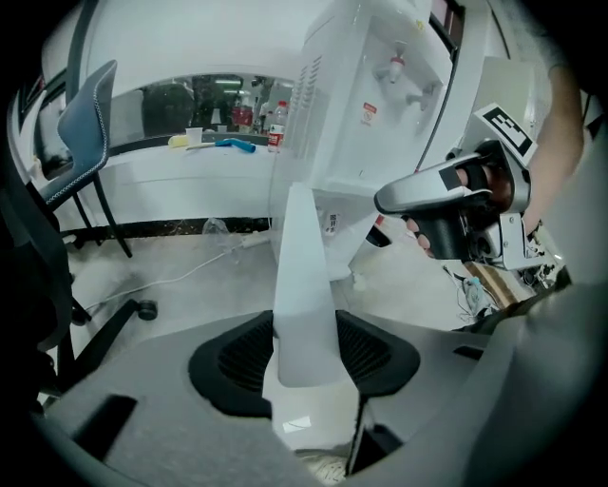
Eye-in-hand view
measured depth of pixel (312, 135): 22.6 cm
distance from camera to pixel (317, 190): 27.5 cm
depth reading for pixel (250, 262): 57.6 cm
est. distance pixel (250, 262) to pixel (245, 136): 65.0 cm
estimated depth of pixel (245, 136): 63.2 cm
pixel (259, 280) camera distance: 53.0 cm
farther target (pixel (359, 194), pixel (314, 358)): Pixel (359, 194)
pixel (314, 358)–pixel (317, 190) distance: 26.4 cm
